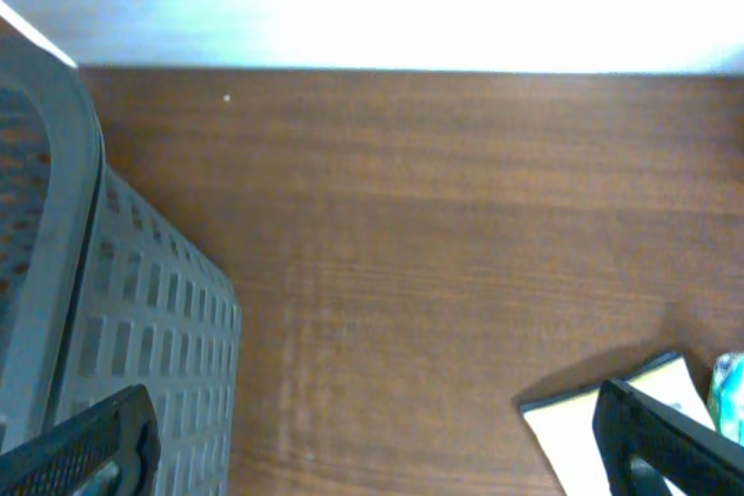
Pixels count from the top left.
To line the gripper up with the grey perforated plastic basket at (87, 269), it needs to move 11 cm to the left.
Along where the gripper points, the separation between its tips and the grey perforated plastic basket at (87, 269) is 8 cm.
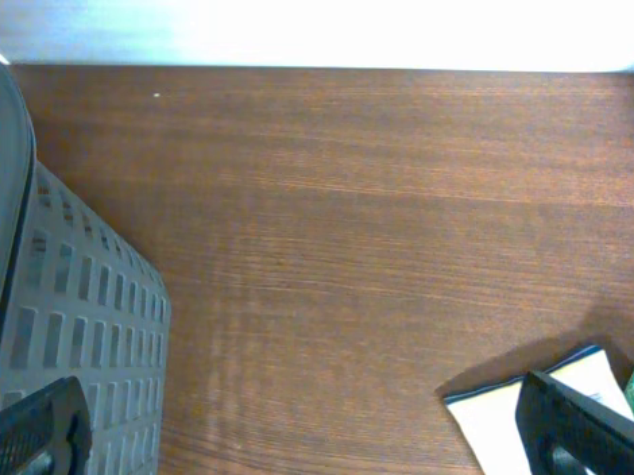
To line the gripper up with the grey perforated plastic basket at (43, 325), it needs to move 13 cm to the left.
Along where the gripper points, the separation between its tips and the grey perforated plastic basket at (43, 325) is 10 cm.
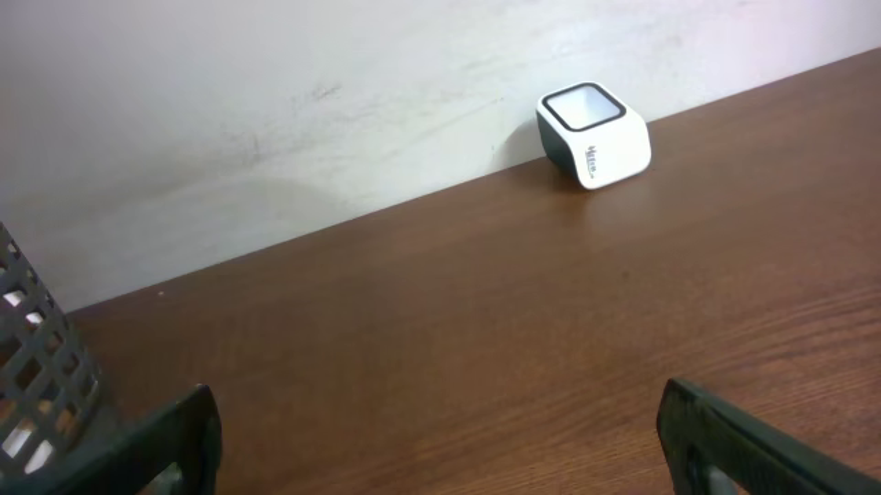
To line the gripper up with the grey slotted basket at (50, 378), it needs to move 30 cm to the left.
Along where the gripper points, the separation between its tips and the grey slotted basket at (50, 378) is 19 cm.
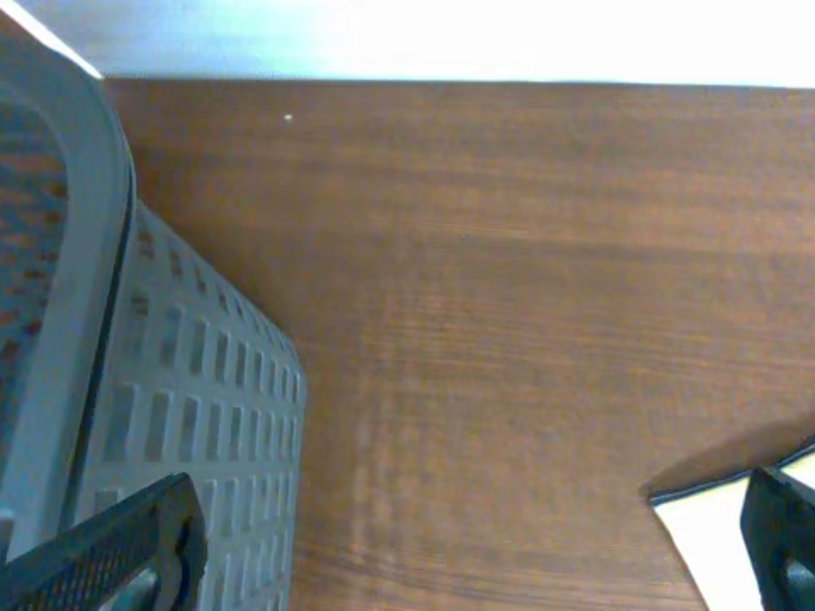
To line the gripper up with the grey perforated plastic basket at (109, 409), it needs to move 12 cm to the left.
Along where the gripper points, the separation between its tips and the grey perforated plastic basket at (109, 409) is 8 cm.
